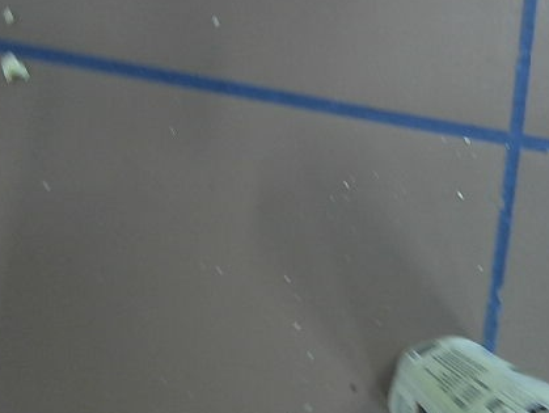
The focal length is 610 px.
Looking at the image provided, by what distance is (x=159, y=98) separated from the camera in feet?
1.358

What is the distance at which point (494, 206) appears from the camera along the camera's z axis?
40.8 centimetres

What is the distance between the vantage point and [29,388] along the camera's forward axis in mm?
407

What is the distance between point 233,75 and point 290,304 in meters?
0.159

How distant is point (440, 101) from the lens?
0.411 meters

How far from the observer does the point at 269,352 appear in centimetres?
40.6

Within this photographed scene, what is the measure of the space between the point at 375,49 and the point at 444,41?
49 mm

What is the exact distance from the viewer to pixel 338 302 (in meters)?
0.406

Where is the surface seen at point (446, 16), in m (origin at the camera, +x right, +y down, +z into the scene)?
(0.119, -0.132, 0.414)

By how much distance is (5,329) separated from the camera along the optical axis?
0.408 metres

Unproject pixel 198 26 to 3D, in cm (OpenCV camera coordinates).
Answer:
(-5.1, -12.2, 41.6)

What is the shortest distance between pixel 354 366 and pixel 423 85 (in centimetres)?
19.6

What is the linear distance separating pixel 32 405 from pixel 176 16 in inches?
10.74

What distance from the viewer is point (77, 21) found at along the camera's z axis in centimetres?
41.7

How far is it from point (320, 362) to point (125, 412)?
0.131 meters

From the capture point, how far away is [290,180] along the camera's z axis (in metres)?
0.410

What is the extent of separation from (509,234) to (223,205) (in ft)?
0.641

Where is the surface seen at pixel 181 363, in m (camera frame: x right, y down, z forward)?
(-0.061, 0.103, 0.406)
